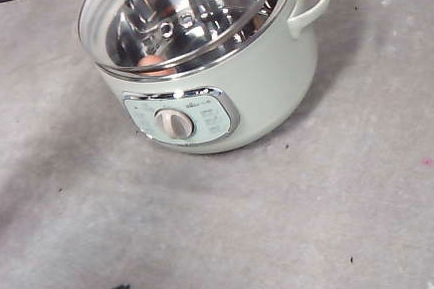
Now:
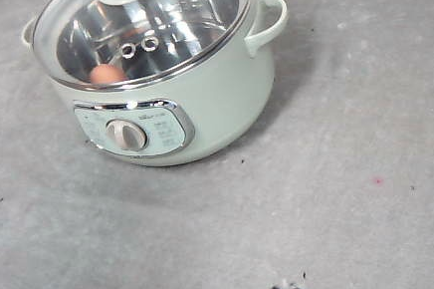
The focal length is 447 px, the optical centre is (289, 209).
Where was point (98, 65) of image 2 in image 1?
[145, 56]
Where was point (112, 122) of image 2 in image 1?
[161, 111]
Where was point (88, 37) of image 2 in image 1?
[134, 29]
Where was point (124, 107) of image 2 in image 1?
[172, 96]
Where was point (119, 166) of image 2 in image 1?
[168, 155]
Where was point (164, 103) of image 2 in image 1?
[209, 90]
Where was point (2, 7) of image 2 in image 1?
[53, 4]
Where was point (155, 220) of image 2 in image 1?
[204, 207]
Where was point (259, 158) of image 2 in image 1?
[303, 143]
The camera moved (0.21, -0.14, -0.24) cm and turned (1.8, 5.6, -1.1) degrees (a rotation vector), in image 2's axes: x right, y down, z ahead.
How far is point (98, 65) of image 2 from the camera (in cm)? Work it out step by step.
Same point in image 1: (145, 56)
Lens distortion: small
With the camera's turn undone = (145, 56) rotated by (-1.8, -5.6, 1.1) degrees = (100, 63)
Parallax in x = 100 - 98 = 2 px, too small to triangulate
Depth by eye ~ 52.1 cm
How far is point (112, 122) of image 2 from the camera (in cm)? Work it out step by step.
Same point in image 1: (161, 111)
Lens distortion: small
With the camera's turn undone = (161, 111) rotated by (-1.8, -5.6, 1.1) degrees = (115, 120)
Parallax in x = 115 - 112 = 3 px, too small to triangulate
Depth by eye ~ 44.0 cm
